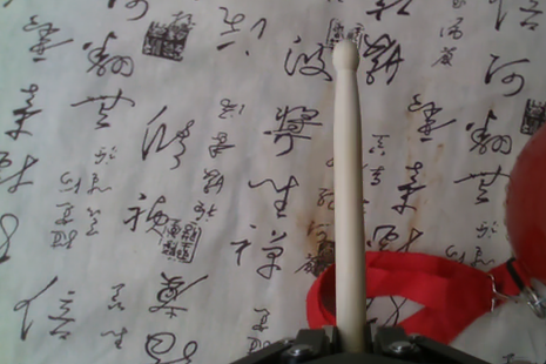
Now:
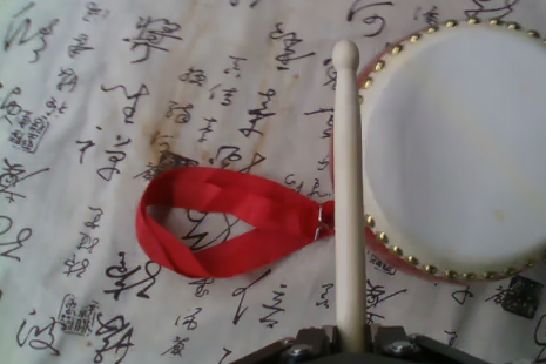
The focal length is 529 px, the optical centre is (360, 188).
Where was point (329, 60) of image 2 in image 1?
[471, 125]
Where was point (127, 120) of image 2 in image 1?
[279, 214]
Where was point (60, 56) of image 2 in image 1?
[202, 158]
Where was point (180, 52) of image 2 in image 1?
[322, 137]
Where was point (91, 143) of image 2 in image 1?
[246, 243]
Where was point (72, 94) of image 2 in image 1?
[219, 195]
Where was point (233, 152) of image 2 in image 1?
[389, 231]
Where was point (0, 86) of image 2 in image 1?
[143, 197]
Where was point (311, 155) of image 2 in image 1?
[468, 223]
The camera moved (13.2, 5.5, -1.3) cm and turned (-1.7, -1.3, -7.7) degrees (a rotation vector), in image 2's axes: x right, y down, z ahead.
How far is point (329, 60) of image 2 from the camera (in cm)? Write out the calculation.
Same point in image 1: (471, 125)
Lens distortion: small
With the camera's turn undone = (471, 125) rotated by (1.7, 1.3, 7.7) degrees = (493, 125)
Parallax in x = 493 - 329 = 164 px
Pixels from centre = 493 - 360 = 133 px
Depth = (focal length * move right - pixels from centre * move ahead) / parallax = (529 * 13.2 - 133 * (-1.3)) / 164 = (6982.8 - (-172.9)) / 164 = 7155.7 / 164 = 43.6 cm
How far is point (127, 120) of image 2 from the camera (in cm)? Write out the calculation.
Same point in image 1: (279, 214)
Lens distortion: small
With the camera's turn undone = (279, 214) rotated by (1.7, 1.3, 7.7) degrees = (290, 188)
Parallax in x = 290 - 127 = 163 px
Pixels from centre = 290 - 360 = -70 px
Depth = (focal length * move right - pixels from centre * move ahead) / parallax = (529 * 13.2 - (-70) * (-1.3)) / 163 = (6982.8 - 91) / 163 = 6891.8 / 163 = 42.3 cm
